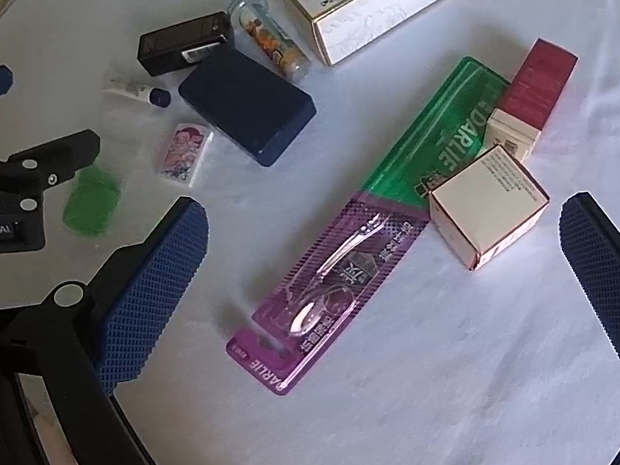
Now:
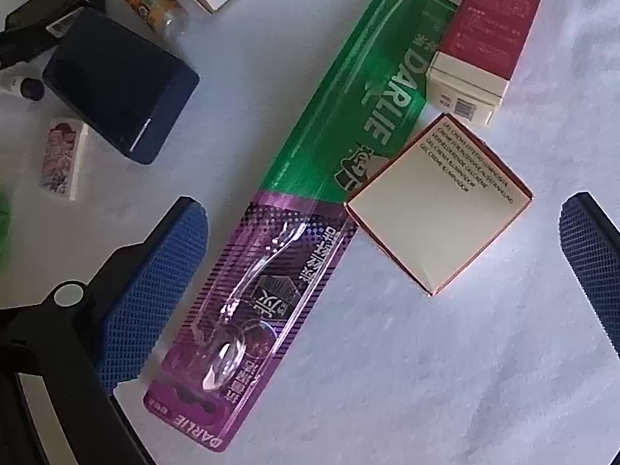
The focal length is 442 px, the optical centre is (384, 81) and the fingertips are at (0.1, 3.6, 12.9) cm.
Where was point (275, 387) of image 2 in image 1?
[345, 339]
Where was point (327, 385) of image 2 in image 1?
[386, 340]
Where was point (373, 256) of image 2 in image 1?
[435, 245]
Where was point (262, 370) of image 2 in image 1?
[337, 325]
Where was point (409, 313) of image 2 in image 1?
[456, 288]
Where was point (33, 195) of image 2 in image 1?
[150, 179]
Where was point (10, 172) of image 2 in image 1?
[127, 159]
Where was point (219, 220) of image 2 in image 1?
[320, 210]
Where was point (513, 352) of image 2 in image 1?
[530, 323]
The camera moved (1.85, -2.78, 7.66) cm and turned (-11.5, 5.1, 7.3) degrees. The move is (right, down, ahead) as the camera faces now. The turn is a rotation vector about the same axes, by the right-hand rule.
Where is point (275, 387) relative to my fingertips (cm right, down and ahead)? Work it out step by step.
Match in image 1: (345, 339)
Lens distortion: too large to triangulate
Depth by eye ≈ 13.9 cm
Right of the camera ≈ -4.3 cm
Down from the camera ≈ 12.0 cm
From the fingertips = (right, down, depth) - fingertips = (-4.3, 12.0, 13.9) - (0.1, 3.6, 12.9) = (-4.4, 8.4, 1.0) cm
Between the fingers? no
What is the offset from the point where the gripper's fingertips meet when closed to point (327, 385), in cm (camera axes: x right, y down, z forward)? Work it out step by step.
Match in image 1: (386, 340)
Lens distortion: too large to triangulate
Depth by eye ≈ 13.8 cm
Right of the camera ≈ -2.2 cm
Down from the camera ≈ 11.6 cm
From the fingertips = (right, down, depth) - fingertips = (-2.2, 11.6, 13.8) - (0.1, 3.6, 12.9) = (-2.3, 8.0, 0.9) cm
Between the fingers? no
